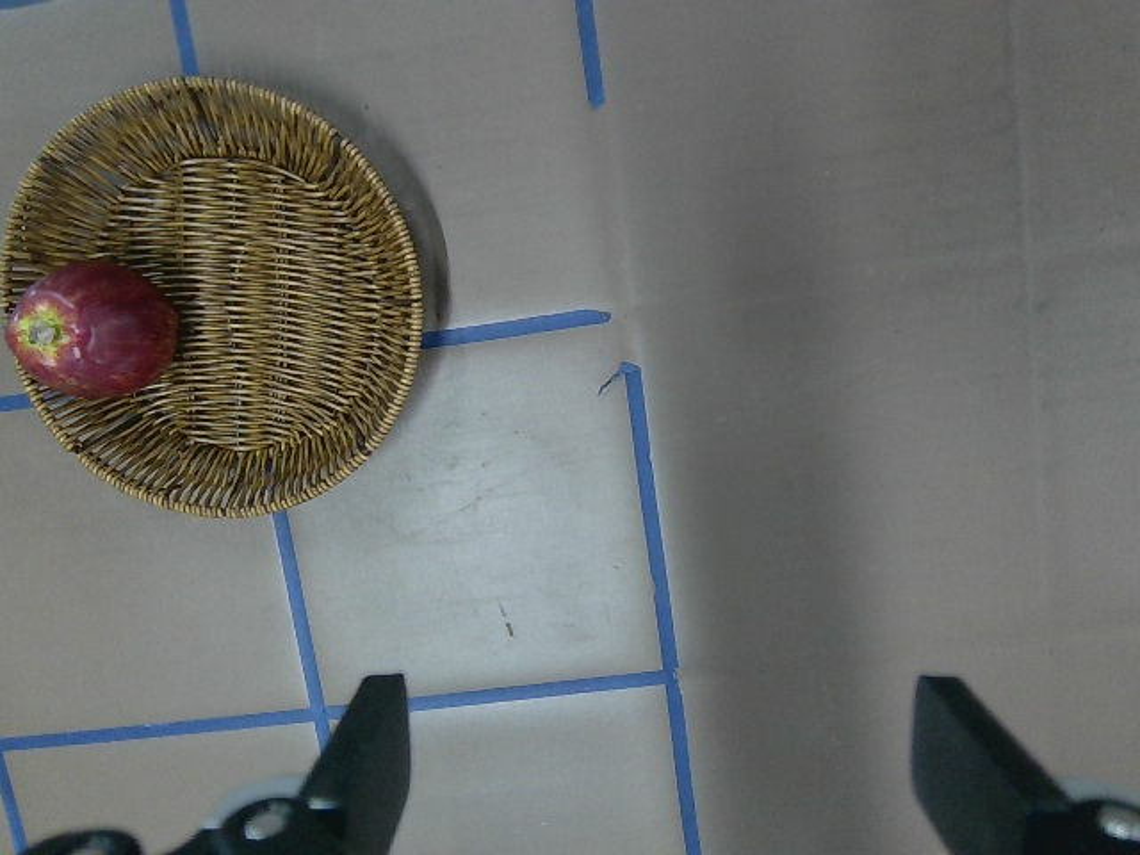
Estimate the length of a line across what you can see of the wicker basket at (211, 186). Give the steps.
Actual size: about 24.9 cm
Edge pixels: (148, 84), (278, 508)
Apparent size = sqrt((278 - 148)^2 + (508 - 84)^2) = 443 px
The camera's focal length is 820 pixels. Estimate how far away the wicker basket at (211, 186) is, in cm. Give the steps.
Distance = focal length * actual size / apparent size = 820 * 24.9 / 443 = 46.1 cm
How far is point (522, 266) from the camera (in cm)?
49.5
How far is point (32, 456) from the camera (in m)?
0.525
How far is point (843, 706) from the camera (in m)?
0.523
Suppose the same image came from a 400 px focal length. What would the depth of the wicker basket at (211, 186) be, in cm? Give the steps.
Distance = focal length * actual size / apparent size = 400 * 24.9 / 443 = 22.5 cm
